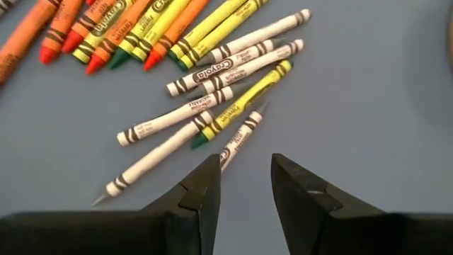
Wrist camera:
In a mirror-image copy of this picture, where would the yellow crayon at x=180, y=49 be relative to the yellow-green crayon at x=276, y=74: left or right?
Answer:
right
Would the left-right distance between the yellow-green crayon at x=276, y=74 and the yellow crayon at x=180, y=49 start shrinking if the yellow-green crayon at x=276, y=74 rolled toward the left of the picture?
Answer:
yes
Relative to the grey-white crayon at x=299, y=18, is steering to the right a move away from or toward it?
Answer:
toward
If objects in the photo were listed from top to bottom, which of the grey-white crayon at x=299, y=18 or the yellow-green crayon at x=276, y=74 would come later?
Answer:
the yellow-green crayon
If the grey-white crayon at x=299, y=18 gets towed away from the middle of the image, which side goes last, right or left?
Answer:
left
